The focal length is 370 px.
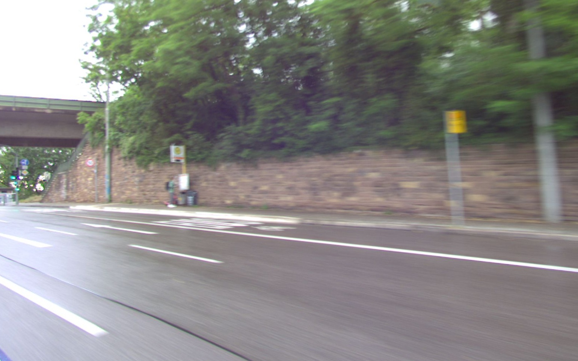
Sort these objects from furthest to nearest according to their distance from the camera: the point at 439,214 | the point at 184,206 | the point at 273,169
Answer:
the point at 184,206, the point at 273,169, the point at 439,214

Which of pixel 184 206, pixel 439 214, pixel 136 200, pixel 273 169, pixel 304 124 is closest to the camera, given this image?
pixel 439 214

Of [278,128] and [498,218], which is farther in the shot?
[278,128]

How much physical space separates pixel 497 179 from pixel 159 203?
1788 cm

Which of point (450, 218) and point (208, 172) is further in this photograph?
point (208, 172)

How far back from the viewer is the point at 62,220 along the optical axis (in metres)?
13.5

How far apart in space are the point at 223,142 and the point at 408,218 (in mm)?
11144

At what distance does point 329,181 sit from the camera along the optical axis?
15608mm

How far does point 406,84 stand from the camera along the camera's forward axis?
1342cm

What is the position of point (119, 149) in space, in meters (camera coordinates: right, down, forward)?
(-12.23, -2.16, 27.10)

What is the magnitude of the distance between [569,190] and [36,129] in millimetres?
39899

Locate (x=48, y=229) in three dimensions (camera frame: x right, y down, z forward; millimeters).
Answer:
(-6692, 1330, 10506)

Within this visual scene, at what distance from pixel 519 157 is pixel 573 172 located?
140 centimetres

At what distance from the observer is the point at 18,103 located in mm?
32587

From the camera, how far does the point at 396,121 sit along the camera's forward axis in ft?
48.4

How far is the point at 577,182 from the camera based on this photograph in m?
10.5

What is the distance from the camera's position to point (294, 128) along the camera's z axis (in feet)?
56.4

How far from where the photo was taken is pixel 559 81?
32.9ft

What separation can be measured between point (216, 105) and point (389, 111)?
1264 centimetres

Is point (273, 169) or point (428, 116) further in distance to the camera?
point (273, 169)

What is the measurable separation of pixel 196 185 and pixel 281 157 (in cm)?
652

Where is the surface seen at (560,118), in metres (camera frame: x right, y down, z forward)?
(7.65, -1.69, 10.44)

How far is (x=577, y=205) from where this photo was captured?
34.3 ft
